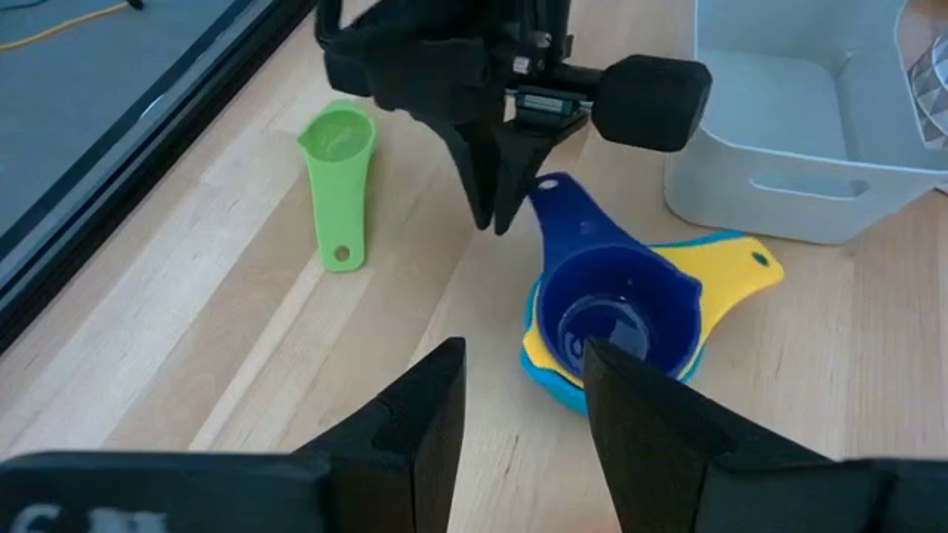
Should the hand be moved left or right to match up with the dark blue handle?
Right.
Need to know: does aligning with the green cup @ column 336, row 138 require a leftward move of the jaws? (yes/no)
Yes.
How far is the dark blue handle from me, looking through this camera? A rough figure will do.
Approx. 25 centimetres.
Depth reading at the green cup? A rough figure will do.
Approx. 36 centimetres.
